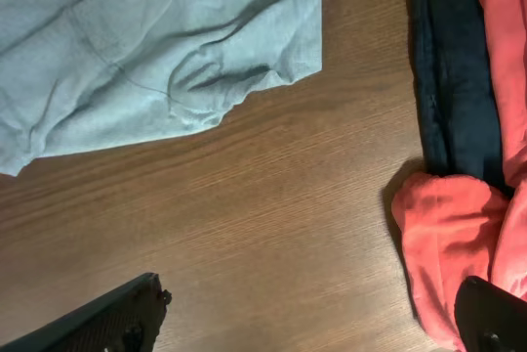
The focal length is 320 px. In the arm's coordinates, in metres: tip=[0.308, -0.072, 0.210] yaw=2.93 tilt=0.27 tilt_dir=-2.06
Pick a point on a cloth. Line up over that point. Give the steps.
Cloth: pixel (129, 71)
Where the gripper would land: (294, 173)
Gap right in the picture ~ -0.148 m
Gap up in the picture ~ 0.095 m
Picture right, in the arm's axes = (cos(yaw), sin(yaw)) = (cos(2.93), sin(2.93)) = (-0.978, 0.210)
Picture up, in the arm's axes = (-sin(yaw), cos(yaw)) = (-0.210, -0.978)
Move = gap right * picture right + gap up * picture up = -0.148 * (-0.978, 0.210) + 0.095 * (-0.210, -0.978) = (0.125, -0.124) m
Goal = tip + move = (0.308, -0.072) + (0.125, -0.124) = (0.433, -0.196) m
Distance to move = sqrt(0.125**2 + (-0.124)**2) = 0.176 m
Already lined up (within 0.02 m)? 0.176 >= 0.02, so no
